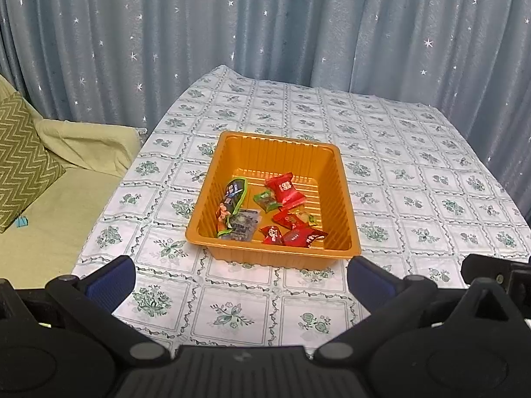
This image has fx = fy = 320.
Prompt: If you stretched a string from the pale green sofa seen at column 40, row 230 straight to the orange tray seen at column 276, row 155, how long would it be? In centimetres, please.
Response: 78.0

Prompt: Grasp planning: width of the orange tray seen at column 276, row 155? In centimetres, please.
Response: 21.7

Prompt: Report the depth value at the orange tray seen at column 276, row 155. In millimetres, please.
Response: 591

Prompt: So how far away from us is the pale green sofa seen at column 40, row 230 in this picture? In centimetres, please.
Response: 87.1

